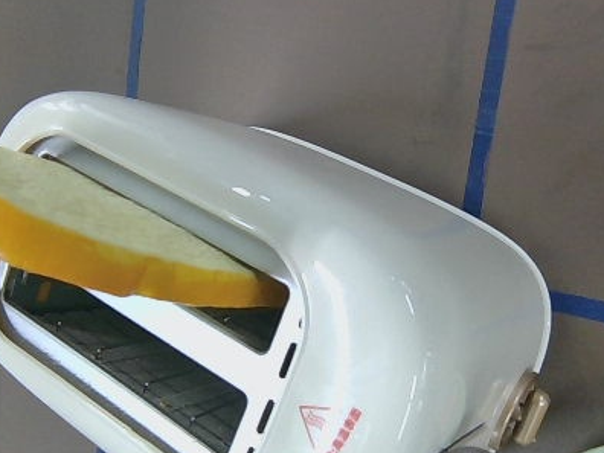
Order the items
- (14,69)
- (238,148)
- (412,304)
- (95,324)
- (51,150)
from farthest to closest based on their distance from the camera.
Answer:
(14,69) → (95,324) → (51,150) → (238,148) → (412,304)

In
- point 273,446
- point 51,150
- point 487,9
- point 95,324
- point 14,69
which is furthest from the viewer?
point 14,69

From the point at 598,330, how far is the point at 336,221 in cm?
17.5

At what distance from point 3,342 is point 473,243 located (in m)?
0.20

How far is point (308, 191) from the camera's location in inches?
9.47

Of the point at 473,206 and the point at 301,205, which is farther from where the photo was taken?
the point at 473,206

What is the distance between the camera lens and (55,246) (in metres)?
0.19

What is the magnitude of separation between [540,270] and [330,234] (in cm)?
16.4

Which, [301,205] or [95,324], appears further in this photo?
[95,324]

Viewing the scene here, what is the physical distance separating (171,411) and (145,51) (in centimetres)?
28.5

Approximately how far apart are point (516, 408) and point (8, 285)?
0.23 meters

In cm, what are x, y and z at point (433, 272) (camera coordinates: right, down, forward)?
(4.3, 1.5, 22.8)

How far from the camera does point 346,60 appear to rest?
1.312 ft

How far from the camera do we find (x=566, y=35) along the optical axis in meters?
0.34

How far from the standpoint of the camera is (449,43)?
369 mm

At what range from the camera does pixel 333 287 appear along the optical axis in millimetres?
222

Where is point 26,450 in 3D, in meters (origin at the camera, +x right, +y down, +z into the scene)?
(-0.221, 0.180, 0.564)

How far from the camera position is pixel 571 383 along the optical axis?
0.34 metres

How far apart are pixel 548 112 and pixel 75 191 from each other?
224mm

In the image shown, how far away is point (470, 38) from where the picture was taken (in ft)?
1.19

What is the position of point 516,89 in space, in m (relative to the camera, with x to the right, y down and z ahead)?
(0.105, -0.067, 0.351)

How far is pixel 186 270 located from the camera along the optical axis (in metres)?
0.22

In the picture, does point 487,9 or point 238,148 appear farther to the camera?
point 487,9
